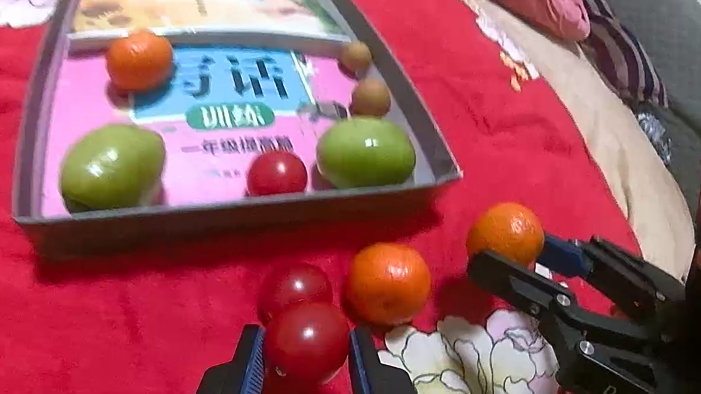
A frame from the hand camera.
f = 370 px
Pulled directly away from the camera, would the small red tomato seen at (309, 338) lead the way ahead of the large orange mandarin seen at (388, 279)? no
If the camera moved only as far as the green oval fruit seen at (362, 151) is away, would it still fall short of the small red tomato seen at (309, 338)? no
